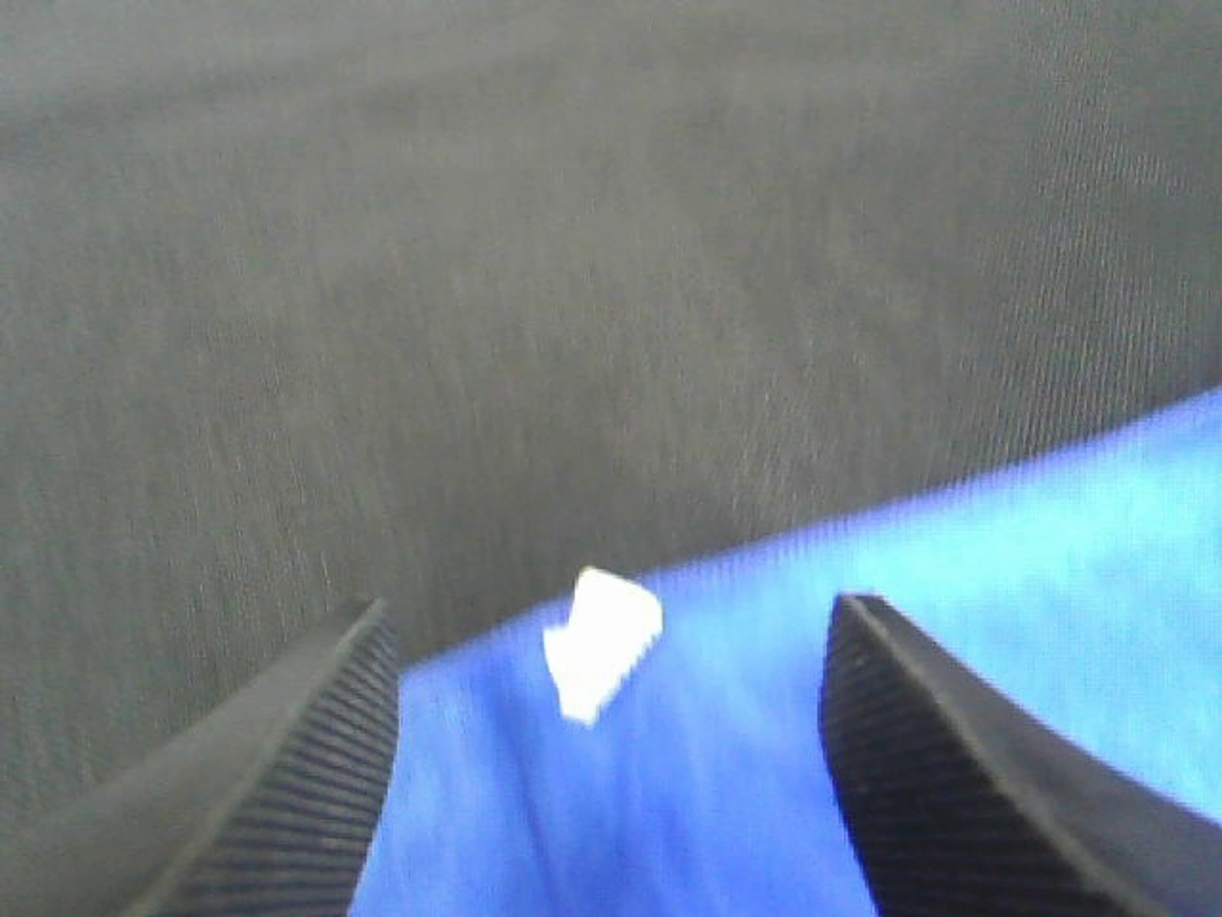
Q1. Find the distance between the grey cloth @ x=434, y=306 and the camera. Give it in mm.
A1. 279mm.

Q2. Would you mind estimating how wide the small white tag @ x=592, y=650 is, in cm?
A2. 1.8cm.

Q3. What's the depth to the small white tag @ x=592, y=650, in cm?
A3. 20.3cm.

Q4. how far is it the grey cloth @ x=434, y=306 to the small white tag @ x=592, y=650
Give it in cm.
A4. 12.2cm.

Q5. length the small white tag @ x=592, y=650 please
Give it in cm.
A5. 3.0cm.

